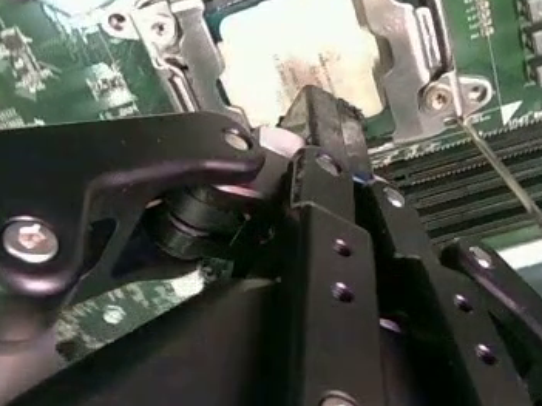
> Which is nearer in depth, the point at column 304, row 275 or the point at column 518, row 148?
the point at column 304, row 275
